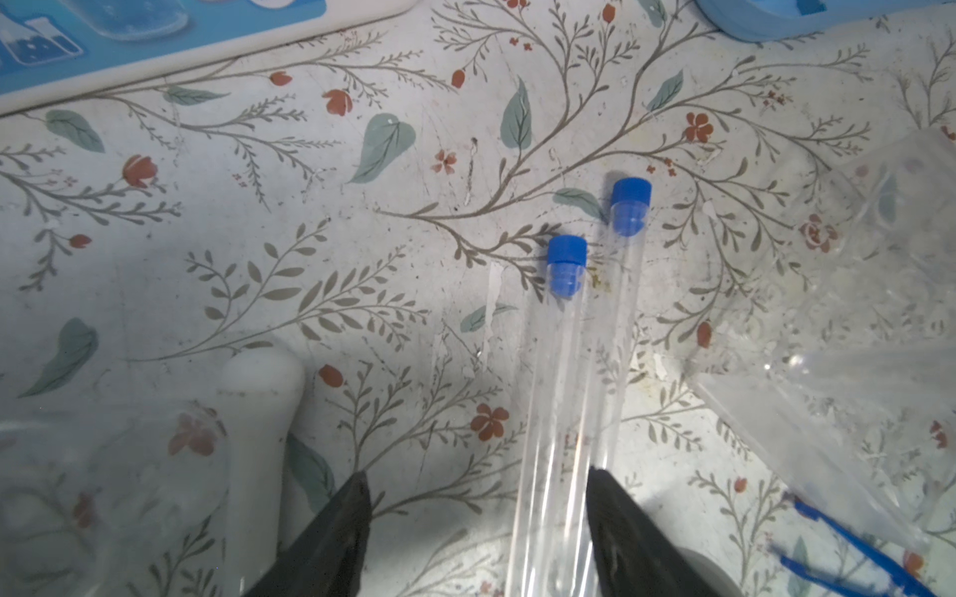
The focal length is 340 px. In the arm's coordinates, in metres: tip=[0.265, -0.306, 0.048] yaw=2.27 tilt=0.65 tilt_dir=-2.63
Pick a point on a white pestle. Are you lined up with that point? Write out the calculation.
White pestle: pixel (259, 408)
Spot straight below the gripper: (462, 457)
Gap right in the image ≈ -0.064 m
Gap up in the image ≈ 0.020 m
Image right, in the arm's axes = (cos(yaw), sin(yaw)) = (cos(2.27), sin(2.27)) = (-0.644, 0.765)
Image up, in the arm's axes = (-sin(yaw), cos(yaw)) = (-0.765, -0.644)
Move = gap right * image right + gap up * image up = -0.064 * (-0.644, 0.765) + 0.020 * (-0.765, -0.644) = (0.026, -0.062) m
Target = tip + move = (0.265, -0.306) + (0.026, -0.062) = (0.291, -0.368) m
Distance to move = sqrt(0.026^2 + (-0.062)^2) = 0.067 m
Lined up (within 0.02 m)? 0.067 >= 0.02, so no
